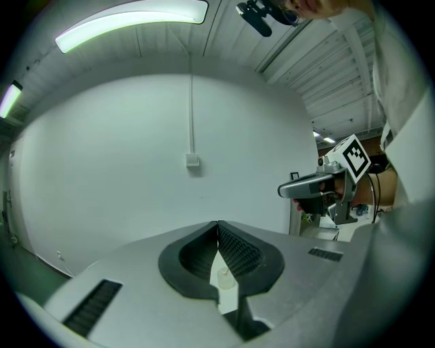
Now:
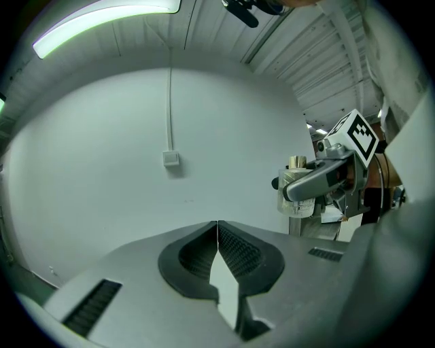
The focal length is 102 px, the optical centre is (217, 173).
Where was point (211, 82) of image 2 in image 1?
[228, 91]
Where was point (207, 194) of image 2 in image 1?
[220, 192]
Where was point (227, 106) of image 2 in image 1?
[242, 115]
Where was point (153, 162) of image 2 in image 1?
[176, 162]
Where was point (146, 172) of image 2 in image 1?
[169, 170]
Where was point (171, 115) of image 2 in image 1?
[193, 120]
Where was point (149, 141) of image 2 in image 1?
[173, 142]
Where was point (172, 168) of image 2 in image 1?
[192, 169]
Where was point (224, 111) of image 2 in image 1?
[239, 119]
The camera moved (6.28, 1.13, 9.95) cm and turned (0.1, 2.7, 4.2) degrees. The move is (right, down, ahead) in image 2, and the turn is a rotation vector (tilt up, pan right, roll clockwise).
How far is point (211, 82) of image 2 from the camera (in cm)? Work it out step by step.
Same point in image 1: (228, 91)
Lens distortion: too large to triangulate
Estimated depth ~ 72.0 cm
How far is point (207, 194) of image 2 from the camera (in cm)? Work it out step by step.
Same point in image 1: (220, 192)
Lens distortion: small
With the camera's turn undone = (220, 192) rotated by (-0.1, -2.7, -4.2) degrees = (217, 192)
Parallax in x = 217 - 207 = 10 px
Pixels from centre = 217 - 217 = 0 px
Depth = (focal length * move right - pixels from centre * move ahead) / parallax = (102 * 6.28 - 0 * 9.95) / 10 = (640.56 - 0) / 10 = 640.56 / 10 = 64.1 cm
